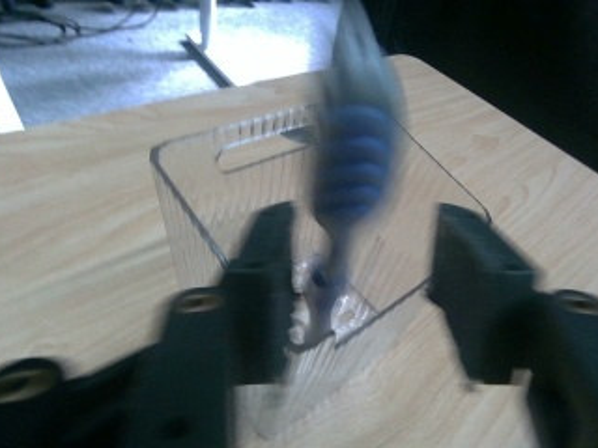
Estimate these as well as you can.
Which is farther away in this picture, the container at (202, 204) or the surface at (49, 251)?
the surface at (49, 251)

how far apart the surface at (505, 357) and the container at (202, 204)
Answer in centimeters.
14 centimetres

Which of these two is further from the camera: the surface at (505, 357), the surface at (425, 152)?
the surface at (425, 152)

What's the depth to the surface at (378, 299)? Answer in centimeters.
25 centimetres

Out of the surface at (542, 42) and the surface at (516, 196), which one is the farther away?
the surface at (542, 42)

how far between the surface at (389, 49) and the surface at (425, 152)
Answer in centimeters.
136 centimetres

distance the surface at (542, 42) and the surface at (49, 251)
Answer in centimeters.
129 centimetres

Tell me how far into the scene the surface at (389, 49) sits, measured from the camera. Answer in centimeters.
139 centimetres

